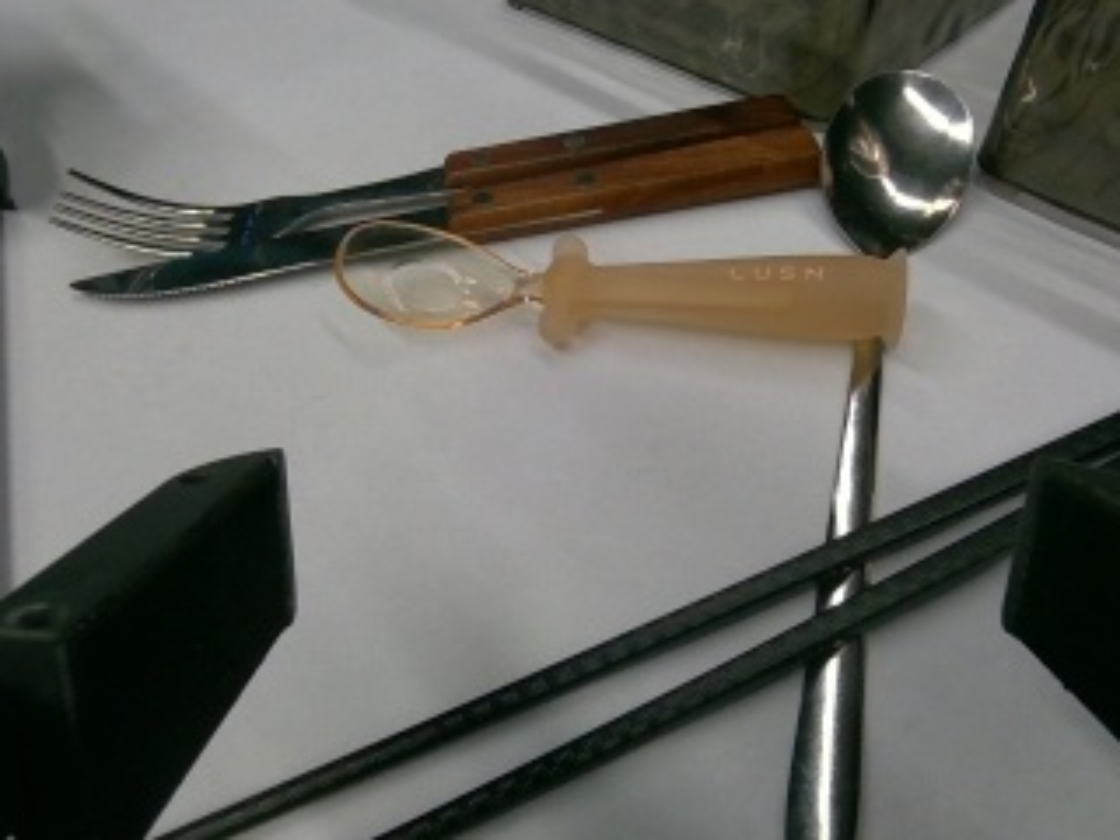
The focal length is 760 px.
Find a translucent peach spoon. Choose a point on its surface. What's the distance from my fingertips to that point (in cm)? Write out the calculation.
Where the fingertips would meet: at (630, 464), depth ≈ 11.2 cm
Translucent peach spoon: at (428, 281), depth ≈ 19.3 cm
Ahead = object depth - fingertip depth = 19.3 - 11.2 = 8.1 cm
Right of the fingertips ≈ -4.5 cm
Down from the fingertips ≈ -4.2 cm
Straight-line distance = √(ahead² + right² + down²) = √(8.1² + (-4.5)² + (-4.2)²) = 10.2 cm
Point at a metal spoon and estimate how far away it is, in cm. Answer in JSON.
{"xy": [897, 138], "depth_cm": 18.2}
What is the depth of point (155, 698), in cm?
6.3
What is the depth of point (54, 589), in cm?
5.9
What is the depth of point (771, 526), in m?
0.143
